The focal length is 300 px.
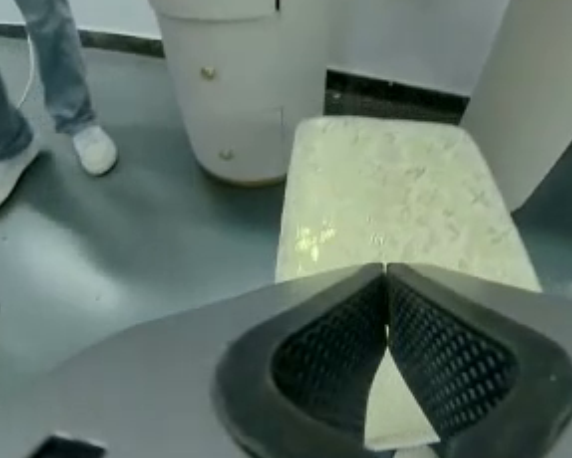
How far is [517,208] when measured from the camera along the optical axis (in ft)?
2.361

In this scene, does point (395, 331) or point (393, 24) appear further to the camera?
point (393, 24)

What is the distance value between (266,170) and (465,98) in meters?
0.776

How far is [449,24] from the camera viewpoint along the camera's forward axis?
69.0 cm

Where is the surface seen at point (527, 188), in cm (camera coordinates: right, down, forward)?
(61.8, -6.5, 62.5)

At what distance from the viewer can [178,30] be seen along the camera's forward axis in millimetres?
472

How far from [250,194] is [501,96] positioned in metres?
0.685

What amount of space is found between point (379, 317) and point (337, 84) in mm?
1085

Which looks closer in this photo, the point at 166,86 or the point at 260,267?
the point at 260,267

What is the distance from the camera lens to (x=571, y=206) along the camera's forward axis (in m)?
0.749

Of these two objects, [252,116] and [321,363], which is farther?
[252,116]

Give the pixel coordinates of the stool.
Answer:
[391, 198]

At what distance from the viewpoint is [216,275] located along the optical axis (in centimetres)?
75.8

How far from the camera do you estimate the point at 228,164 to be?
770mm

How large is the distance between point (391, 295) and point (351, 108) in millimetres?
1011

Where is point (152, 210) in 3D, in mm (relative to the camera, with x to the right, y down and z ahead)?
(-360, -36, 849)

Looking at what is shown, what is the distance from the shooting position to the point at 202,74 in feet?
1.780

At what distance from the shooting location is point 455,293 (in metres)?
0.085
